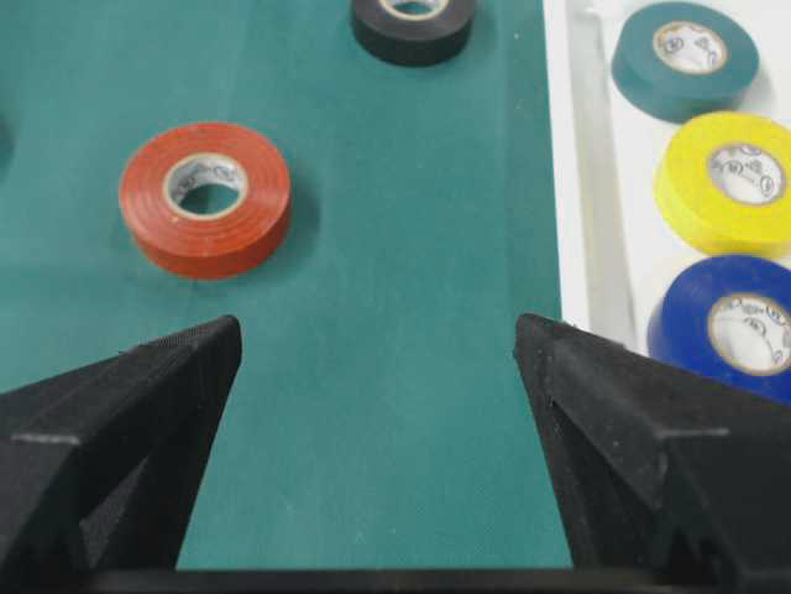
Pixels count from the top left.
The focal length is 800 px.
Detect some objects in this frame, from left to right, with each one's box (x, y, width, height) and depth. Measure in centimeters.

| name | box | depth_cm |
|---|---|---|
| red tape roll | [120, 123, 170, 157] | 33.5 |
| black tape roll | [352, 0, 124, 66] | 39.6 |
| white box | [544, 0, 247, 354] | 36.0 |
| blue tape roll | [612, 2, 147, 121] | 41.0 |
| blue tape roll | [648, 255, 143, 148] | 33.5 |
| yellow tape roll | [655, 113, 136, 144] | 37.4 |

